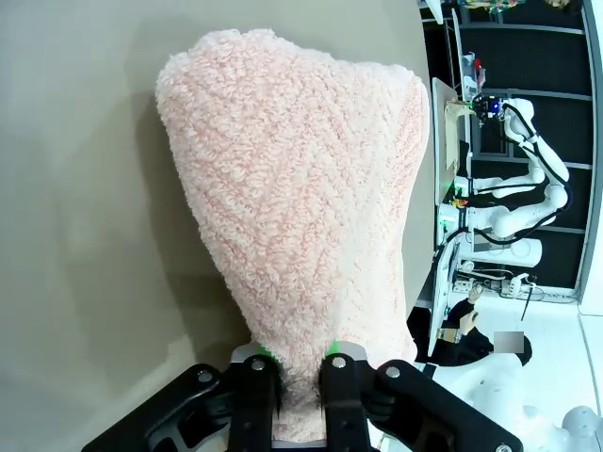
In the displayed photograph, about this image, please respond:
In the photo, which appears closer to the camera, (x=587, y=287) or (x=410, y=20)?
(x=410, y=20)

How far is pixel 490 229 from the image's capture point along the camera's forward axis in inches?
62.99

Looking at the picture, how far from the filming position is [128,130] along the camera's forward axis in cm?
10.8

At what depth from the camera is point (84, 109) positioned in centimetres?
9.1

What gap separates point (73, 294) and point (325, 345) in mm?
89

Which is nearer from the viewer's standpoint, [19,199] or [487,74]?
[19,199]

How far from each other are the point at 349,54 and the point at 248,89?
0.217m

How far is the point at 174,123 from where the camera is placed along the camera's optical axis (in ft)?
0.298

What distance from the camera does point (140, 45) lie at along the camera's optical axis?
0.105 m

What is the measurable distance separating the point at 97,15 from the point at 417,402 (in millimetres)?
164

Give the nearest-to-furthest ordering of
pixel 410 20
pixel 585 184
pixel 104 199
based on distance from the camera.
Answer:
pixel 104 199 → pixel 410 20 → pixel 585 184

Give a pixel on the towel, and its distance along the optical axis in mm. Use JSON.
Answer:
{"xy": [301, 188], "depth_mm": 102}

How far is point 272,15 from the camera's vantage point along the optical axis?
0.171 m

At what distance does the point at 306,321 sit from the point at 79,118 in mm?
102

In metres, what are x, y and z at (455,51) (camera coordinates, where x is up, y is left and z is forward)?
(2.050, -1.763, 3.236)

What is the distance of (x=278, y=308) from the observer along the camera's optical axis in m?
0.109

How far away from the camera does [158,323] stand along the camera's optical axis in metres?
0.127

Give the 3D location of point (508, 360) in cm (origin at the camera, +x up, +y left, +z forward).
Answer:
(-30.0, -48.3, 65.3)
